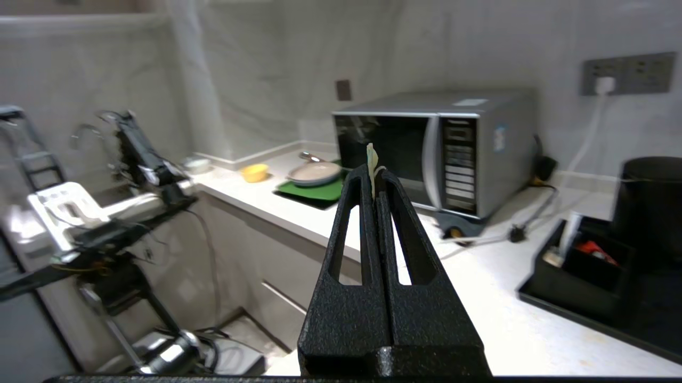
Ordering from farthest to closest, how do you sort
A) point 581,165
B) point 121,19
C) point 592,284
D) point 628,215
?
point 121,19 > point 581,165 > point 628,215 > point 592,284

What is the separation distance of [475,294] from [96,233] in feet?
3.588

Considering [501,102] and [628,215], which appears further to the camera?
[501,102]

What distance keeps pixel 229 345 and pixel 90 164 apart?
1189 mm

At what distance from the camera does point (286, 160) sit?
1674mm

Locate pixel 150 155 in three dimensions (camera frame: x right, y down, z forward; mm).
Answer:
(-745, -169, 1348)

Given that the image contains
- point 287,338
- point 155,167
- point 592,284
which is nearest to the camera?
point 592,284

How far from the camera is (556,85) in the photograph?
2.995 ft

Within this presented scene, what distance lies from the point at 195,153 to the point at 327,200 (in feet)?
4.011

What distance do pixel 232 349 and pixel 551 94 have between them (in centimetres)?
143.5

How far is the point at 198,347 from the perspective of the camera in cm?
117.1

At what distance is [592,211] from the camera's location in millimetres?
838

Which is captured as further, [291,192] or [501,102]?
[291,192]

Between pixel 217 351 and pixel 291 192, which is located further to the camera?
pixel 217 351

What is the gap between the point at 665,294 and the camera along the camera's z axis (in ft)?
1.867

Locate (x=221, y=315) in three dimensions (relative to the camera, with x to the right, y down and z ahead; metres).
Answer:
(-0.634, 0.625, 1.833)

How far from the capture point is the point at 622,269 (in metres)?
0.551

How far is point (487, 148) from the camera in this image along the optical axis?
2.564 ft

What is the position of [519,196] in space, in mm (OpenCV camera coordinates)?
(498, -4, 963)

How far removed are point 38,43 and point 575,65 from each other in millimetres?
2079

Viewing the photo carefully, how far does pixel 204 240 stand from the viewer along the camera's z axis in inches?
65.74

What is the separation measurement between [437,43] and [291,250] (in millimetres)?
833

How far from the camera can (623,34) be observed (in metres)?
0.782
